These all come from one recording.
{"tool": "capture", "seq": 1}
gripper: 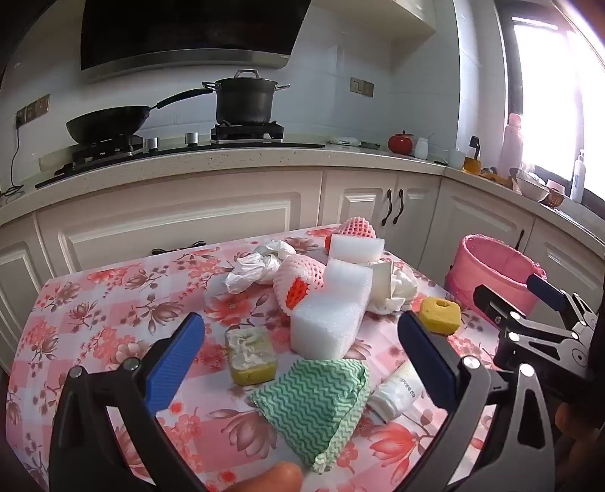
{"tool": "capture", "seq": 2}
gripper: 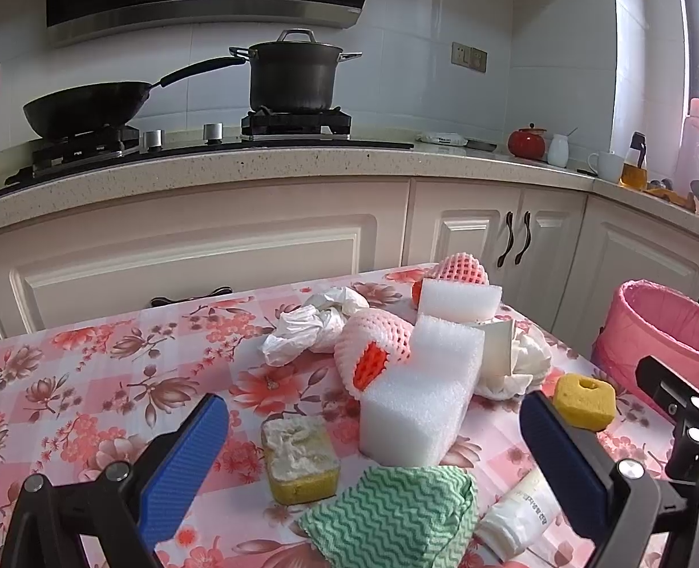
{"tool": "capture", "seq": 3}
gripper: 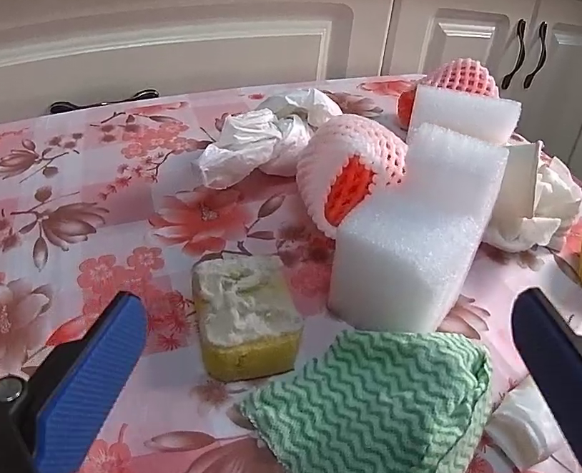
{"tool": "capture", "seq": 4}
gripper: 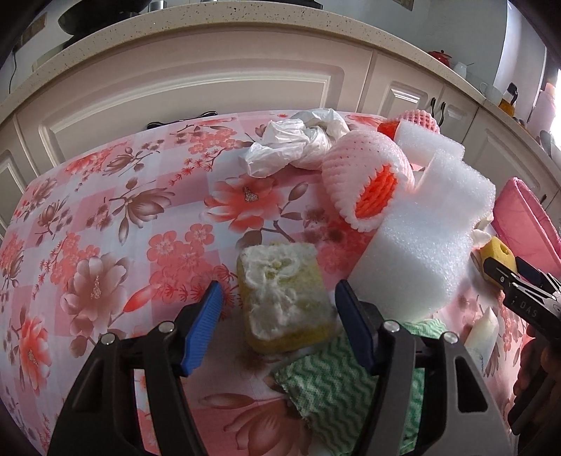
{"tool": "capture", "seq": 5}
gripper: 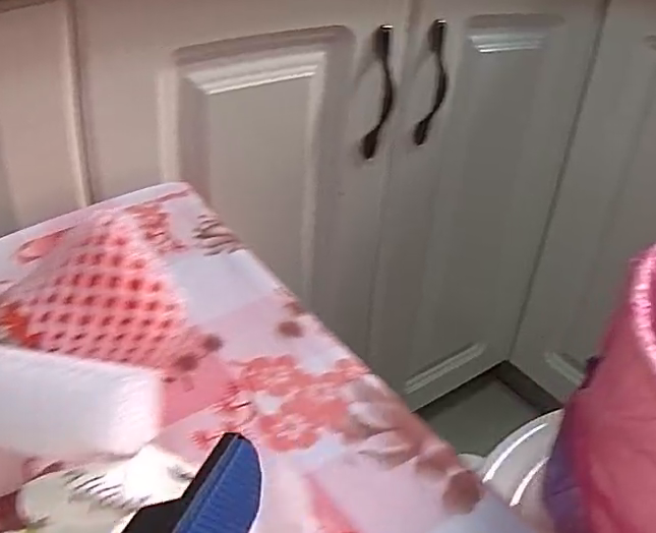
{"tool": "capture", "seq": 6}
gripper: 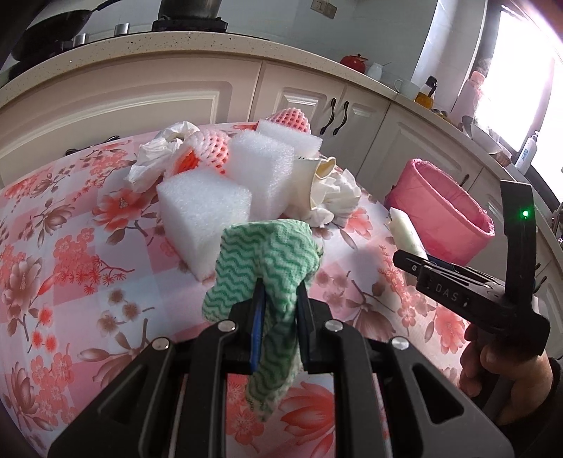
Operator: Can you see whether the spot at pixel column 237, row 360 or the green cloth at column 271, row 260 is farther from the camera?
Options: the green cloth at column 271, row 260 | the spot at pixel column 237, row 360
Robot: the green cloth at column 271, row 260
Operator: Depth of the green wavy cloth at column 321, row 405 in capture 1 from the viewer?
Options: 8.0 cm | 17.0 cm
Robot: 17.0 cm
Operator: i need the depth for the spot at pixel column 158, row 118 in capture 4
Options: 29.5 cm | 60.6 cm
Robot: 29.5 cm
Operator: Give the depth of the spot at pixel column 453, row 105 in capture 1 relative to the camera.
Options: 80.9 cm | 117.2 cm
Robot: 80.9 cm
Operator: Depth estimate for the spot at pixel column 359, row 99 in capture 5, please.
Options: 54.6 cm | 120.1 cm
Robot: 54.6 cm
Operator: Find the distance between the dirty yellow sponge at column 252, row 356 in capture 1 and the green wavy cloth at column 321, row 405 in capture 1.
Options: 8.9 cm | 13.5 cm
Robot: 8.9 cm
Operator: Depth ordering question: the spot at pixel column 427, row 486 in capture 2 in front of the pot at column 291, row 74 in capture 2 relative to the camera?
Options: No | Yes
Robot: Yes
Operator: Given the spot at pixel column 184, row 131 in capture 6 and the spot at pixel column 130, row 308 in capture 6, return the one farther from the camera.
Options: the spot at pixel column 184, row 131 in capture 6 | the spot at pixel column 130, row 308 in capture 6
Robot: the spot at pixel column 184, row 131 in capture 6
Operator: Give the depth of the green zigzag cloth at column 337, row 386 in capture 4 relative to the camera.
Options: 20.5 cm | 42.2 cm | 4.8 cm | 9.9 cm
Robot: 9.9 cm
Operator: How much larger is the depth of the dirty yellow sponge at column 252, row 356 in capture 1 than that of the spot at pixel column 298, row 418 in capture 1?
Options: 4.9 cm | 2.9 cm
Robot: 4.9 cm
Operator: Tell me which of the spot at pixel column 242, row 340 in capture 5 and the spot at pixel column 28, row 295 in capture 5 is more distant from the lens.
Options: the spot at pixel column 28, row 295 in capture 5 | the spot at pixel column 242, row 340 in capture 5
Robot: the spot at pixel column 242, row 340 in capture 5
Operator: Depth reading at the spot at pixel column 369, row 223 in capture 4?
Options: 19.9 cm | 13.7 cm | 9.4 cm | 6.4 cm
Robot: 13.7 cm
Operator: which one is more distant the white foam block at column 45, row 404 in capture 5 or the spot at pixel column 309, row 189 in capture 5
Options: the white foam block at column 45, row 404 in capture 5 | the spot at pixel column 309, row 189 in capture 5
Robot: the spot at pixel column 309, row 189 in capture 5
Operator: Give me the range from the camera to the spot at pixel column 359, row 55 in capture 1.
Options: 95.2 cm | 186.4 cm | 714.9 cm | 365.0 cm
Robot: 95.2 cm
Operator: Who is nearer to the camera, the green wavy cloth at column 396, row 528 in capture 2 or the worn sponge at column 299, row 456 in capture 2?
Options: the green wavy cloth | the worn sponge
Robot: the green wavy cloth
